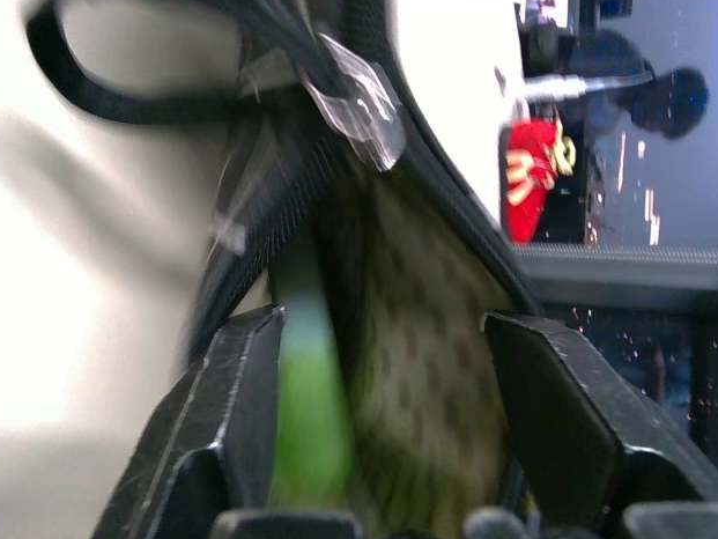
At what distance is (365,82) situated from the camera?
0.091 m

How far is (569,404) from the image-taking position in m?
0.068

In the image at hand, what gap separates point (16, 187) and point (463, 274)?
0.362 feet

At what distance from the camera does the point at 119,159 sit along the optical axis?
12.9 cm

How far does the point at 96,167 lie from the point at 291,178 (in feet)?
0.212

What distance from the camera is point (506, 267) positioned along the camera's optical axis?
100 millimetres

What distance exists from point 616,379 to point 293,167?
72 millimetres

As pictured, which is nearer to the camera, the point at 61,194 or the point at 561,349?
the point at 561,349

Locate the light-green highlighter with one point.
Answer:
[310, 412]

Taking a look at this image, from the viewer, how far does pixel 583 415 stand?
0.065 m

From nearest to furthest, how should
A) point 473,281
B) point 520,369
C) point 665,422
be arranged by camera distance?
point 665,422, point 520,369, point 473,281

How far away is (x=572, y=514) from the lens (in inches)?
2.61

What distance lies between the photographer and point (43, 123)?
111mm

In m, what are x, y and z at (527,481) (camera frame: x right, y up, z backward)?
(0.029, -0.037, -0.079)

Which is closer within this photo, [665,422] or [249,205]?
[665,422]

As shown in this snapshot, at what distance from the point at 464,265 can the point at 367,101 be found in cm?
4.5

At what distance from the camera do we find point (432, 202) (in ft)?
0.320

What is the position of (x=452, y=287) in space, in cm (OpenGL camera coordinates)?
(2.3, -0.5, -11.5)
